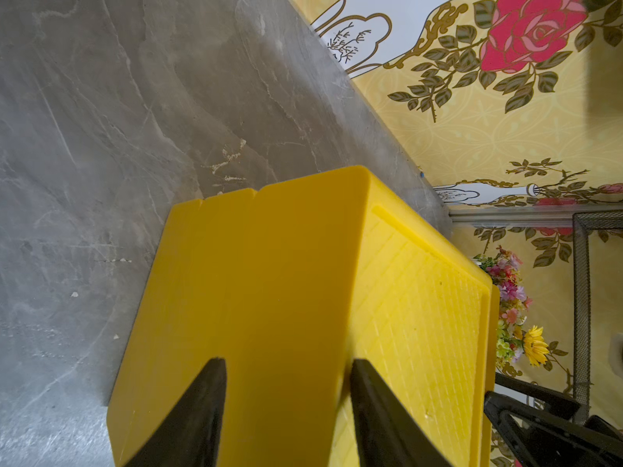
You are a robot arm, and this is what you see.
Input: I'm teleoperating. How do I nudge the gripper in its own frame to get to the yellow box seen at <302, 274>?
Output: 0.3 inches right / 1.1 inches up / 0.8 inches forward.
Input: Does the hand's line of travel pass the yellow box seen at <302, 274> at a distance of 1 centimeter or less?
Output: Nope.
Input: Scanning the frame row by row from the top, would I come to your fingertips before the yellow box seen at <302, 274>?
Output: Nope.
